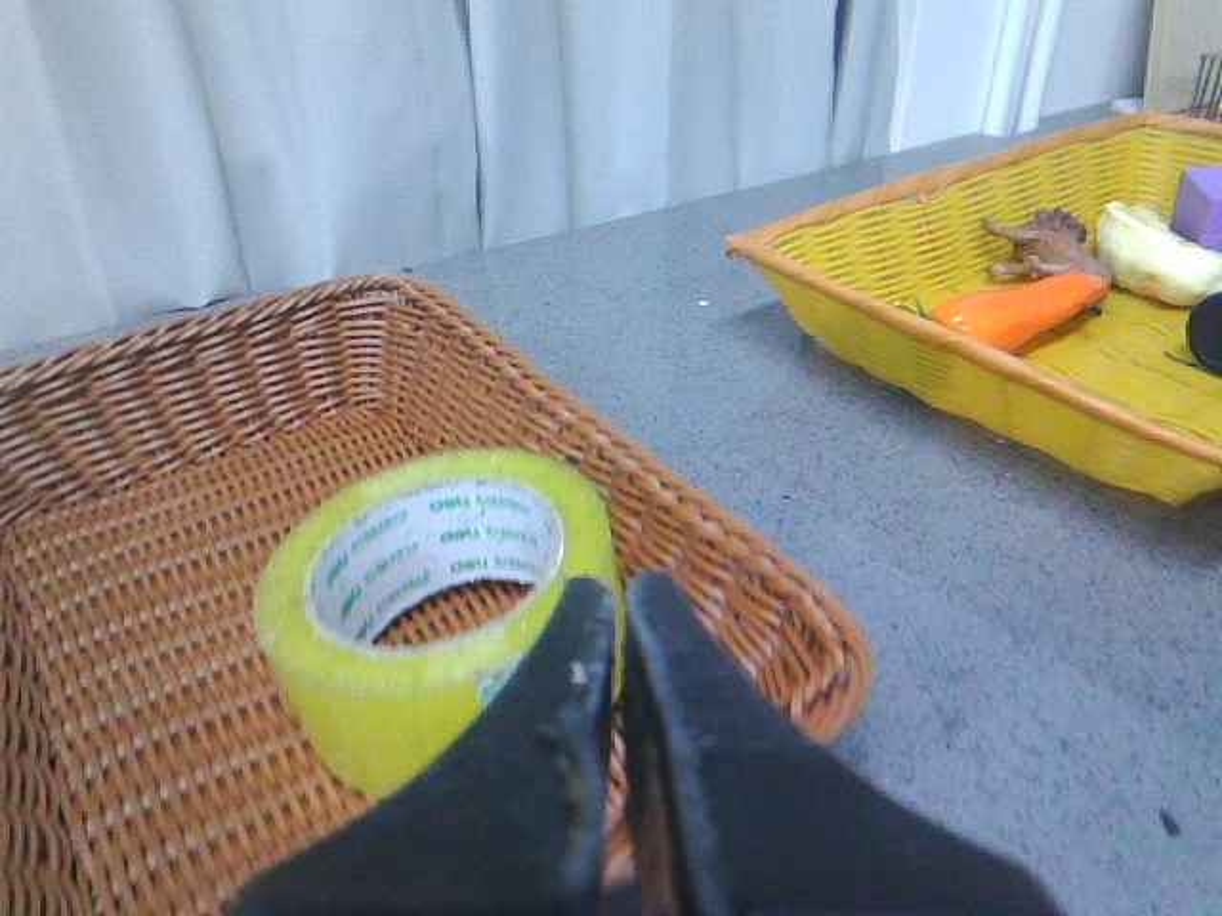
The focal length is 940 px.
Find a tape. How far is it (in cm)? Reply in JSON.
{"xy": [447, 520], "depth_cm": 32.9}
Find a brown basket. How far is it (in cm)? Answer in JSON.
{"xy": [167, 449], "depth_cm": 43.0}
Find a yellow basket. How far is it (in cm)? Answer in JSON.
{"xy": [1117, 411], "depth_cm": 36.5}
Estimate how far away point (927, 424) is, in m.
0.47
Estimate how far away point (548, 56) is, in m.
0.64
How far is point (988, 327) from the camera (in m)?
0.47
